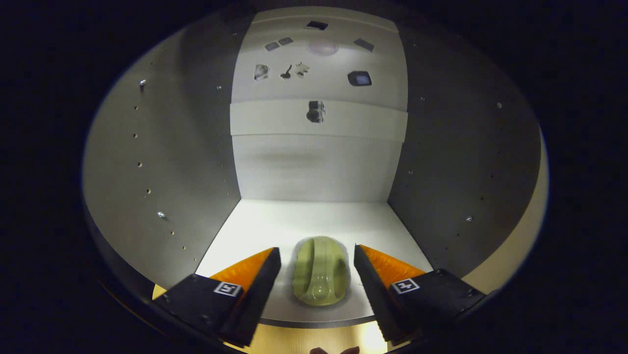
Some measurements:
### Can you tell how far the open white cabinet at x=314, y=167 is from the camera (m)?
0.298 m

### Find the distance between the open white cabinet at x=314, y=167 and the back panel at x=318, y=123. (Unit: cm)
9.3 cm

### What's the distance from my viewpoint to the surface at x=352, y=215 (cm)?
29.5 cm

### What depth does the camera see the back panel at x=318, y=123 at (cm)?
26.1 cm

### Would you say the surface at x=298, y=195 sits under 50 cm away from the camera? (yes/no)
yes

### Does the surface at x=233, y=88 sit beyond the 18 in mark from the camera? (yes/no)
no

